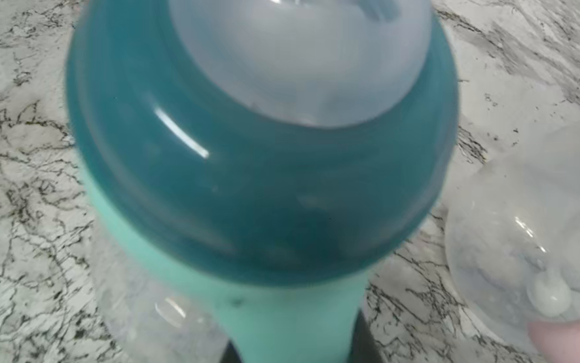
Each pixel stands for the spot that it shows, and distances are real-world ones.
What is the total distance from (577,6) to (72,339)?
1.412 feet

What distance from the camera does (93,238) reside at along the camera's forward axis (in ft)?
0.63

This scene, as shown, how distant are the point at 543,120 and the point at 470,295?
138mm

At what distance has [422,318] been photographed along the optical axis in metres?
0.21

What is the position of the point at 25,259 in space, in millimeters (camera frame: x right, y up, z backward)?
(-103, -26, -183)

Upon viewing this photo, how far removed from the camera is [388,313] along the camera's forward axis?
211 mm

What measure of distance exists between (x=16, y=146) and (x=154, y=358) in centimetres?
10.4

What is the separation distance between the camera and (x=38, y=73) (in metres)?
0.21

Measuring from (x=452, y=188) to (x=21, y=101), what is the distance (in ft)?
0.73

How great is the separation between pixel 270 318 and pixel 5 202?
162 millimetres

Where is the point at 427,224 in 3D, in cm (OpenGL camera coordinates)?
(7.1, -1.9, -23.5)

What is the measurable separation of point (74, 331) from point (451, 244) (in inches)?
6.77

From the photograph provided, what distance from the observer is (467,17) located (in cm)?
32.0

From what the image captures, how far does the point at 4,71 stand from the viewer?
210 millimetres

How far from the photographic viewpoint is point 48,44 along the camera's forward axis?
0.724 feet

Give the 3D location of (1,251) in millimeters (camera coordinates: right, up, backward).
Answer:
(-111, -23, -182)

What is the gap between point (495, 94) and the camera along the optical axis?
289 millimetres

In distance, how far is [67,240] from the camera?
0.19 meters
